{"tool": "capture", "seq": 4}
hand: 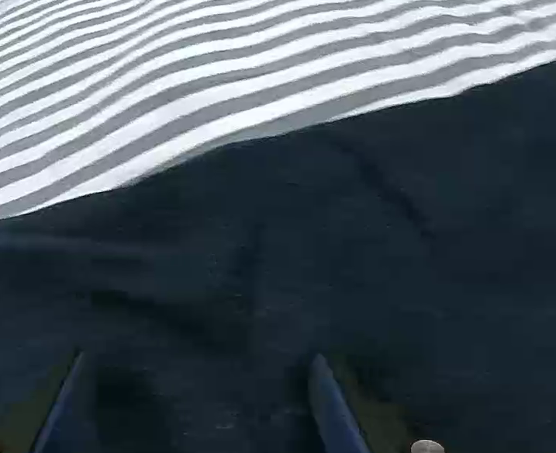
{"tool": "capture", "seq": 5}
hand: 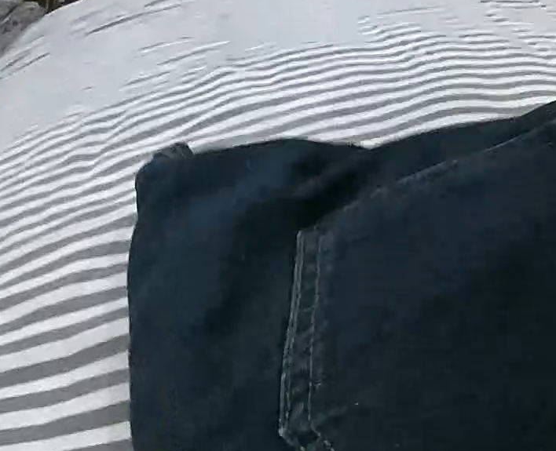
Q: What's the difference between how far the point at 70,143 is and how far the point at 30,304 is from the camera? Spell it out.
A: sixteen centimetres
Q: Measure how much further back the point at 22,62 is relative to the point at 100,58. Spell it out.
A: eighteen centimetres
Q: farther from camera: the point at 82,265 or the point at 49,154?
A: the point at 49,154
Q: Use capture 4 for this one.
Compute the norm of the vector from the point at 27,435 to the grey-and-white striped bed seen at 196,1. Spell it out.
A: twenty-seven centimetres
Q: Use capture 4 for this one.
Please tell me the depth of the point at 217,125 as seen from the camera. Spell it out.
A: twenty centimetres
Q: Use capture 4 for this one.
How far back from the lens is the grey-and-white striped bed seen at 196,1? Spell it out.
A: twenty-seven centimetres
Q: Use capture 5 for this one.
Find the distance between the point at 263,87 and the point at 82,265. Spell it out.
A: twenty-two centimetres
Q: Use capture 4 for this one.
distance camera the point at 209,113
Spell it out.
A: twenty-one centimetres
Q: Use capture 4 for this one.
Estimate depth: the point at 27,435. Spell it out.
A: seven centimetres
